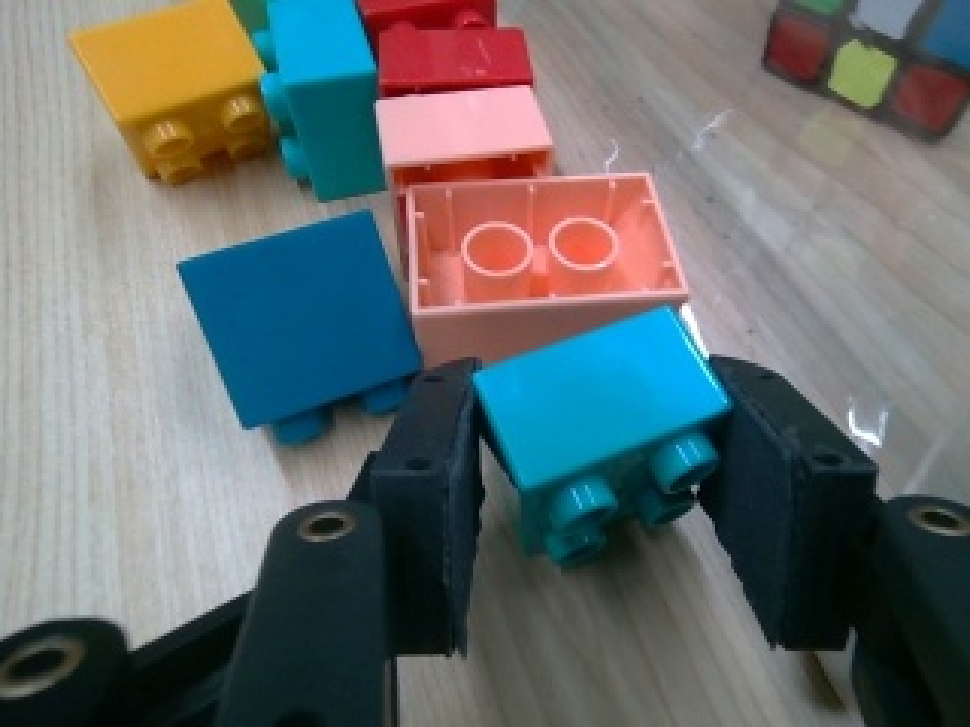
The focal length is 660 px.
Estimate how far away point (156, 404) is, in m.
0.12
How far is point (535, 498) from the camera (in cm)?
7.8
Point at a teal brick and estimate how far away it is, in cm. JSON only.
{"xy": [598, 401], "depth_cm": 8.1}
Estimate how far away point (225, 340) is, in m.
0.11
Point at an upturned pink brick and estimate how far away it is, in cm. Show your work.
Position in the image: (544, 268)
Opposite edges: (406, 274), (678, 258)
Size in pixels = sqrt((678 - 406)**2 + (274 - 258)**2) = 272 px
Physical size ~ 4.8 cm
Depth = focal length * physical size / size in pixels = 660 * 4.8 / 272 = 11.6 cm
